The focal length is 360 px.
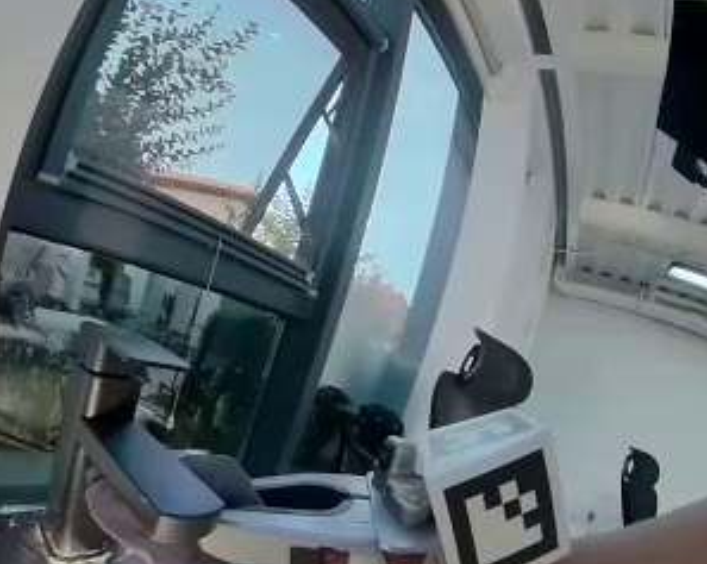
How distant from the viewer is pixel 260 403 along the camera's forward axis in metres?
0.992

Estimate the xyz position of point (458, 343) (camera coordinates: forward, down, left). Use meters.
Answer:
(1.735, 0.268, -0.490)

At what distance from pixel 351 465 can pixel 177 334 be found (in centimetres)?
92.3

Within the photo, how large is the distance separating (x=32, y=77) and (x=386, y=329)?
1606 mm

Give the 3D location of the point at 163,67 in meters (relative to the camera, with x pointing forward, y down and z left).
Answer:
(0.651, -0.459, 0.338)

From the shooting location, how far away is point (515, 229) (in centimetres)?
187.2

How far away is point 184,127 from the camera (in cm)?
70.8

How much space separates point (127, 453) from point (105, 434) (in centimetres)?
2.5

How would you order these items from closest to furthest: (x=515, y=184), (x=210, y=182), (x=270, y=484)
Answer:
(x=270, y=484) → (x=210, y=182) → (x=515, y=184)

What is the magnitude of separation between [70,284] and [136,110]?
366 millimetres

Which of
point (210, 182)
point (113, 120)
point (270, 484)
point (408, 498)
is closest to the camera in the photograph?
point (408, 498)

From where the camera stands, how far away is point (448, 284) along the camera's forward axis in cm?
180.3

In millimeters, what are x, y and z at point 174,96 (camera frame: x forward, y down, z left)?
(682, -404, 329)

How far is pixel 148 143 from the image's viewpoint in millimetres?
635

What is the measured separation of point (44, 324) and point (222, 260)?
1.320 ft

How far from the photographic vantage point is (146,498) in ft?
0.414

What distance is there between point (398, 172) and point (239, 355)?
38.66 inches

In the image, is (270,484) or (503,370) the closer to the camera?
(270,484)

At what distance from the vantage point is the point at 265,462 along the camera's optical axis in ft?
3.067

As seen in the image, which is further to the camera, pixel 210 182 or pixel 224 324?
pixel 224 324

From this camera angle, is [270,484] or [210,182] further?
[210,182]

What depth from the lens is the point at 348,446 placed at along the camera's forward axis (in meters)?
1.364

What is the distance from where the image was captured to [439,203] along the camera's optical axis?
75.37 inches
